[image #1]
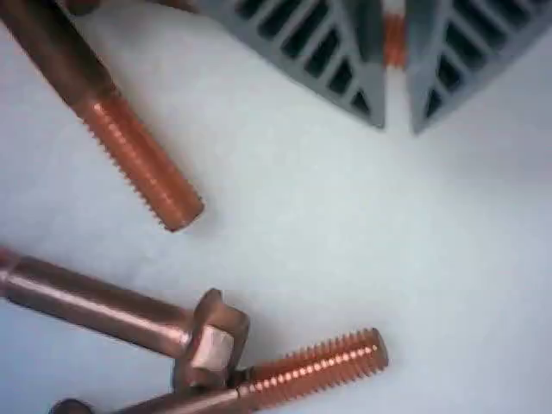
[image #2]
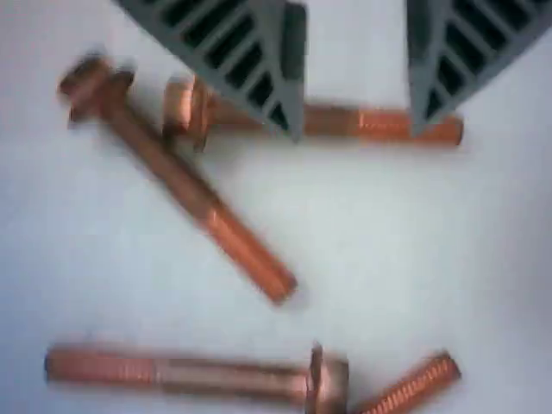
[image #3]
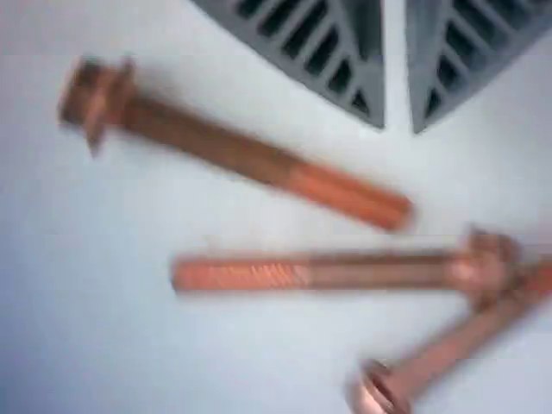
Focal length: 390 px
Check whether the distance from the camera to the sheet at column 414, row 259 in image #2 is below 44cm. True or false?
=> true
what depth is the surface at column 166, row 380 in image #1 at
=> I'd estimate 15.6cm.
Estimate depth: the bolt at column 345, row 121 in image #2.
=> Maybe 22.6cm.
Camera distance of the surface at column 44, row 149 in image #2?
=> The surface at column 44, row 149 in image #2 sits about 24.9cm away.
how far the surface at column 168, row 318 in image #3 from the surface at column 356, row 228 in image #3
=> The distance is about 10.9cm.
